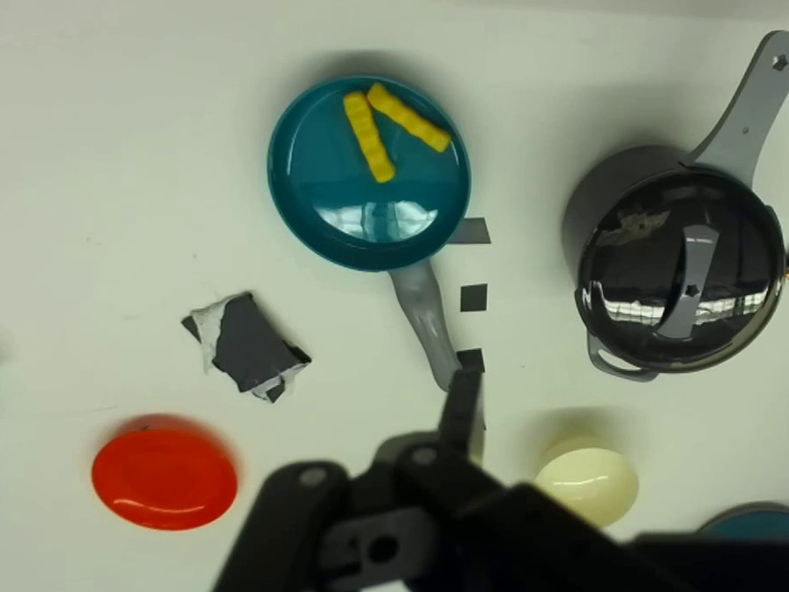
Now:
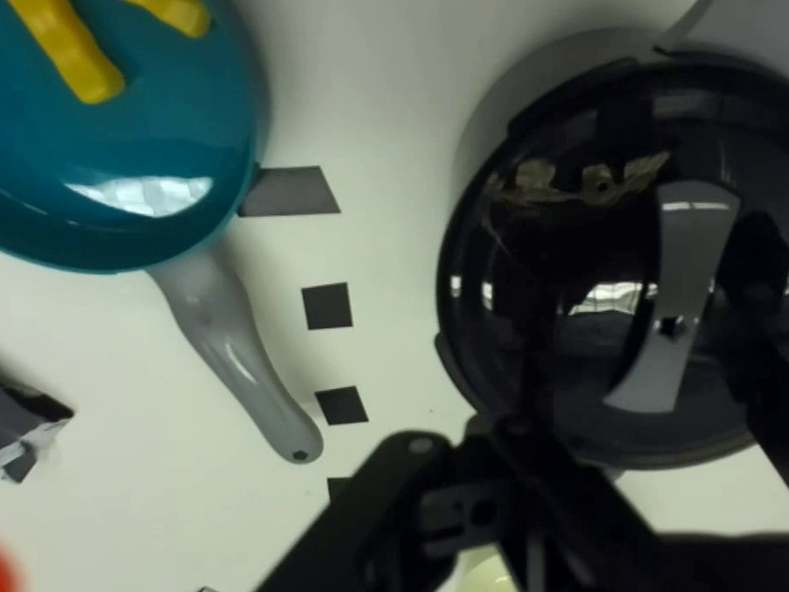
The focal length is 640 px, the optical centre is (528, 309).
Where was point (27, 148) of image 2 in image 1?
[336, 204]
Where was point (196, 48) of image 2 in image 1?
[439, 157]
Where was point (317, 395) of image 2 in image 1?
[457, 353]
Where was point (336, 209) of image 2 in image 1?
[489, 242]
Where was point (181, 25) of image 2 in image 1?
[435, 146]
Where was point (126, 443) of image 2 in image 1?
[336, 381]
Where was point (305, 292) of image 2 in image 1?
[462, 288]
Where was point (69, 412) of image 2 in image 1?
[309, 359]
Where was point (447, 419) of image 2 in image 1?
[532, 371]
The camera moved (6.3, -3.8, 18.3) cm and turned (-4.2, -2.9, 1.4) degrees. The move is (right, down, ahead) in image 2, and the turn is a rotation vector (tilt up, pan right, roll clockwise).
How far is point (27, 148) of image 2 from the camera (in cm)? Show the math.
Match in image 1: (336, 204)
Lens distortion: small
Without the rotation = (336, 204) rotated by (4.2, 2.9, -1.4) degrees = (365, 161)
Disparity in x = 365 - 27 = 338 px
Pixels from centre = 365 - 528 = -163 px
Depth = (focal length × move right - pixels from centre × move ahead) / disparity = (640 × 6.3 - (-163) × 18.3) / 338 = (4032 - (-2982.9)) / 338 = 7014.9 / 338 = 20.8 cm
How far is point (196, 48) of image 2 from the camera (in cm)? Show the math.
Match in image 1: (439, 157)
Lens distortion: small
Without the rotation = (439, 157) rotated by (4.2, 2.9, -1.4) degrees = (466, 109)
Disparity in x = 466 - 196 = 270 px
Pixels from centre = 466 - 528 = -62 px
Depth = (focal length × move right - pixels from centre × move ahead) / disparity = (640 × 6.3 - (-62) × 18.3) / 270 = (4032 - (-1134.6)) / 270 = 5166.6 / 270 = 19.1 cm
